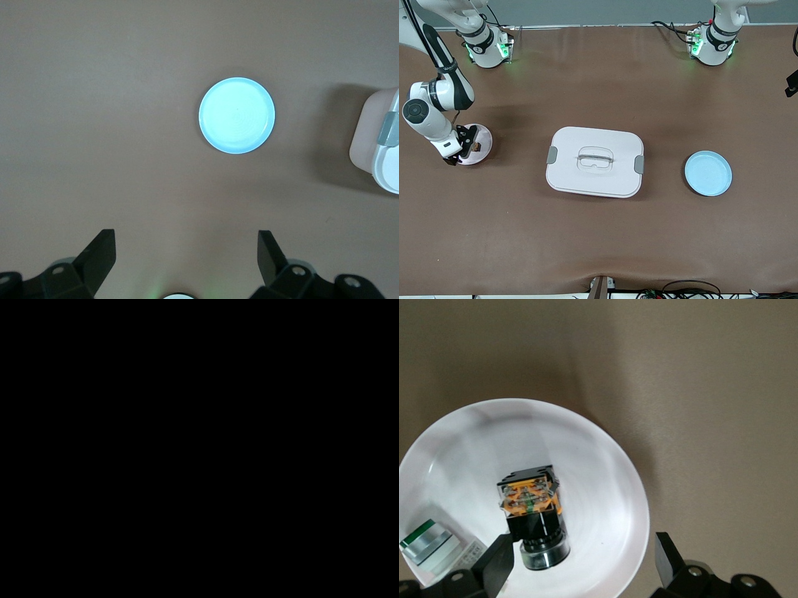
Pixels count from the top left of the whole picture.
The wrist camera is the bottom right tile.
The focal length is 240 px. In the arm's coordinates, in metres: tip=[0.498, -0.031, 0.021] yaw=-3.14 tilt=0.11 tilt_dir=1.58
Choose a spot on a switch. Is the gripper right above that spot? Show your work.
Switch: pixel (531, 511)
Going straight down, the gripper lands at: (585, 516)
Offset right in the picture ≈ -0.035 m
Offset up in the picture ≈ 0.020 m
Picture right, in the arm's axes = (cos(yaw), sin(yaw)) = (cos(-3.14), sin(-3.14)) = (-1.000, -0.002)
Picture up, in the arm's axes = (-sin(yaw), cos(yaw)) = (0.002, -1.000)
Move = offset right × picture right + offset up × picture up = -0.035 × (-1.000, -0.002) + 0.020 × (0.002, -1.000) = (0.035, -0.020) m
Target = tip + move = (0.498, -0.031) + (0.035, -0.020) = (0.533, -0.051) m
Distance to move = √(0.035² + (-0.020)²) = 0.040 m
Lined up (within 0.02 m)? 0.040 ≥ 0.02, so no
